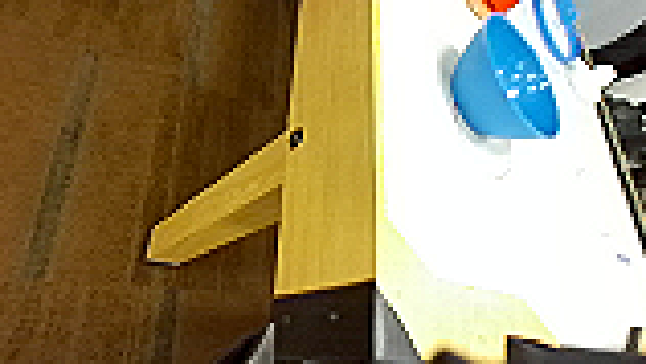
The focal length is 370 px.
Which has the larger depth value, pixel column 513, row 120 or pixel column 55, row 247? pixel column 55, row 247
Is the camera closer to pixel column 136, row 10 than to pixel column 521, row 243? no
Say the depth of pixel column 120, row 194. (Unit: metres) 0.905
I want to know how far pixel column 492, row 10 is from the camera. (Unit: metres) 0.592
is pixel column 26, row 55 further away than 0.5 m from cam yes
Find the real distance, not the image one, between pixel column 492, row 10 and pixel column 55, row 247. (Unit: metres) 0.968
